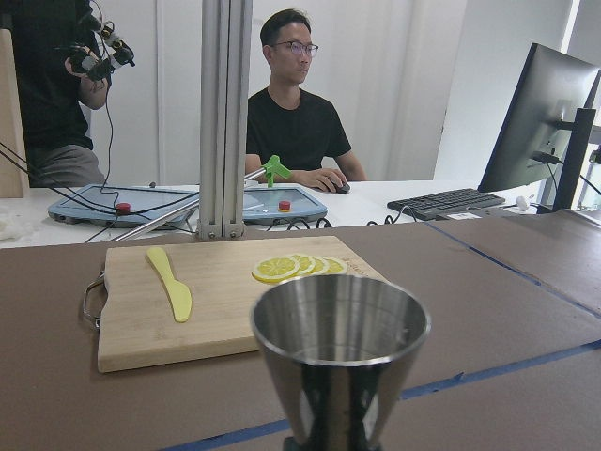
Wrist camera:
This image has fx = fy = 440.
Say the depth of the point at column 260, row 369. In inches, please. roughly 15.4 inches
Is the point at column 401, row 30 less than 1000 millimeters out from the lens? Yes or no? no
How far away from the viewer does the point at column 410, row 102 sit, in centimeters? roughly 253.8 centimeters
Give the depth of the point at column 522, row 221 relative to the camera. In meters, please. roughly 0.918 meters
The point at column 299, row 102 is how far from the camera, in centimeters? roughly 175.3 centimeters
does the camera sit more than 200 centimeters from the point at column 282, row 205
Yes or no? no
